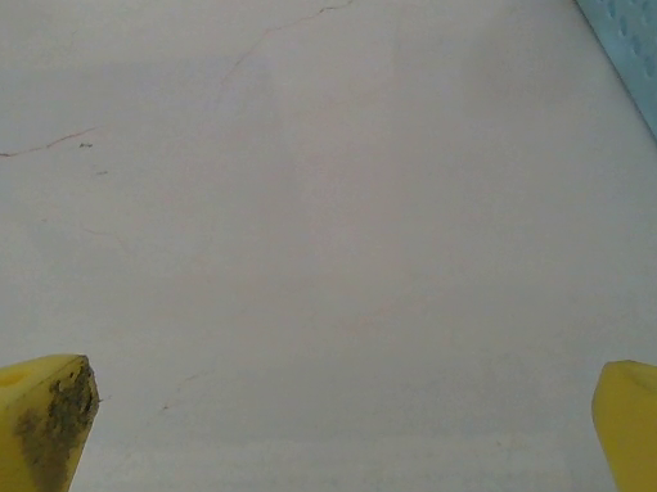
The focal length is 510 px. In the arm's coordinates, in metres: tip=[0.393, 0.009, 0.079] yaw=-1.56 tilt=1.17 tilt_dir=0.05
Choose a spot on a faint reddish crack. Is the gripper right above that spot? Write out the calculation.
Faint reddish crack: pixel (0, 154)
Where the gripper would land: (361, 467)
Error right in the picture ≈ -0.173 m
Error up in the picture ≈ 0.138 m
Picture right, in the arm's axes = (cos(yaw), sin(yaw)) = (cos(-1.56), sin(-1.56)) = (0.011, -1.000)
Picture up, in the arm's axes = (-sin(yaw), cos(yaw)) = (1.000, 0.011)
Move = error right * picture right + error up * picture up = -0.173 * (0.011, -1.000) + 0.138 * (1.000, 0.011) = (0.136, 0.175) m
Target = tip + move = (0.393, 0.009) + (0.136, 0.175) = (0.529, 0.184) m
Distance to move = sqrt(0.136^2 + 0.175^2) = 0.222 m
Lined up (within 0.02 m)? 0.222 >= 0.02, so no
